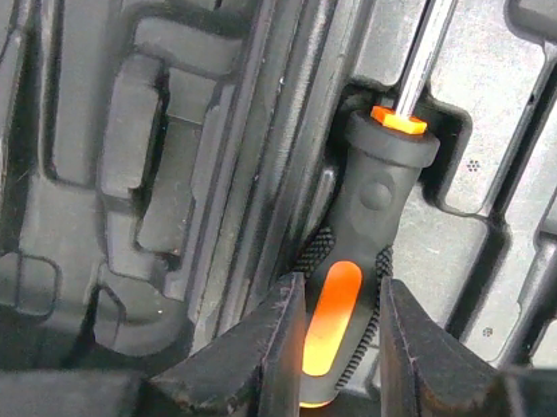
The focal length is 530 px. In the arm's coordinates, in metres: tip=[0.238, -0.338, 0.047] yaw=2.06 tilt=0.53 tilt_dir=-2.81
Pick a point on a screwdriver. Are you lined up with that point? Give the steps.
Screwdriver: pixel (346, 260)
Where the gripper would land: (338, 286)
Offset right in the image ≈ 0.002 m
Offset up in the image ≈ 0.009 m
Image right, in the arm's axes = (cos(yaw), sin(yaw)) = (cos(2.06), sin(2.06)) = (-0.470, 0.883)
Image up, in the arm's axes = (-sin(yaw), cos(yaw)) = (-0.883, -0.470)
Move = offset right · image right + offset up · image up = 0.002 · (-0.470, 0.883) + 0.009 · (-0.883, -0.470) = (-0.009, -0.002) m
Target = tip + move = (0.238, -0.338) + (-0.009, -0.002) = (0.229, -0.340) m
Distance to move = √((-0.009)² + (-0.002)²) = 0.009 m
Lined up (within 0.02 m)? 0.009 < 0.02, so yes
